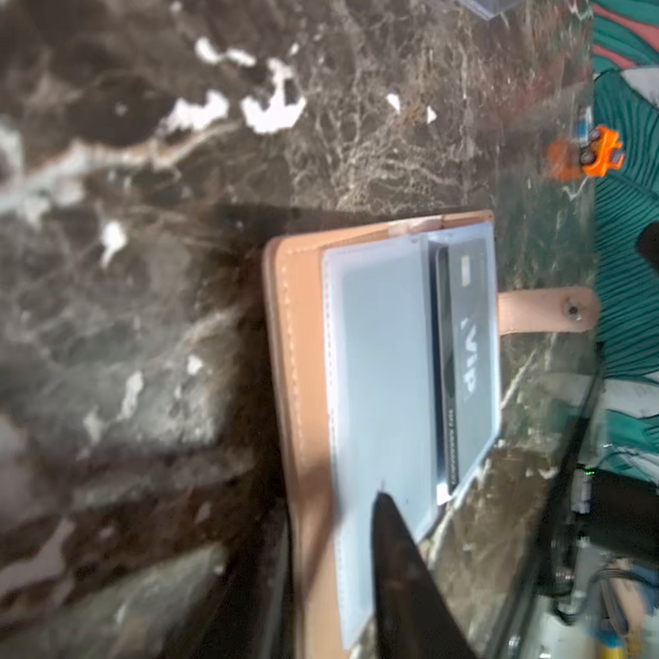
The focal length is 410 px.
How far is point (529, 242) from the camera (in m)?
0.278
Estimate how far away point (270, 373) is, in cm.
9.6
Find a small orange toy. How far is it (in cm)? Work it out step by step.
Location: (601, 156)
Edge pixels: (591, 128), (608, 170)
Size in the image = √((608 − 591)² + (170 − 128)²) = 45 px
Real size ≈ 4.4 cm
Depth = focal length × real size / size in the image = 410 × 4.4 / 45 = 40.1 cm
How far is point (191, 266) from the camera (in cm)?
8.0
